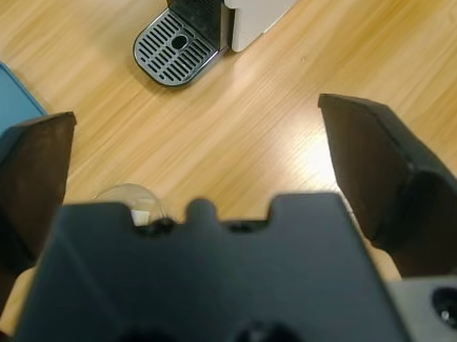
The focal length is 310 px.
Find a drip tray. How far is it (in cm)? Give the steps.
Position in the image: (173, 52)
Endpoints: (147, 27), (196, 76)
Apparent size = √((196 - 147)² + (76 - 27)²) = 69 px
True size ≈ 8.3 cm
Distance from the camera = focal length × true size / apparent size = 310 × 8.3 / 69 = 37.3 cm
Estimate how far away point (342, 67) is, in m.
0.37
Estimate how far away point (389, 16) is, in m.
0.38
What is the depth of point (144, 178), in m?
0.35
